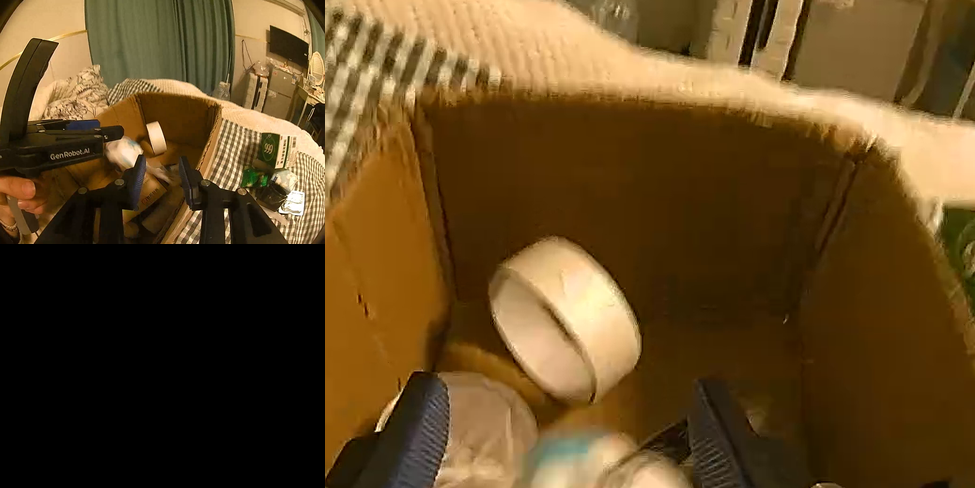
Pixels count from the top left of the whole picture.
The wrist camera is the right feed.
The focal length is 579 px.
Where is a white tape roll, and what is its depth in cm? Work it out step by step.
Pixel: (564, 315)
Edges: (519, 251), (610, 390)
Apparent span = sqrt((610 - 519)**2 + (390 - 251)**2) = 166 px
Actual span ~ 7.6 cm
Distance from the camera = focal length * actual span / apparent span = 579 * 7.6 / 166 = 26.5 cm
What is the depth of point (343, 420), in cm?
19.8
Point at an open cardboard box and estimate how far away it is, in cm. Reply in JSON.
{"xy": [654, 132], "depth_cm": 24.6}
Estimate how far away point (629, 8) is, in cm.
155.4
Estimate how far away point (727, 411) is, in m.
0.104
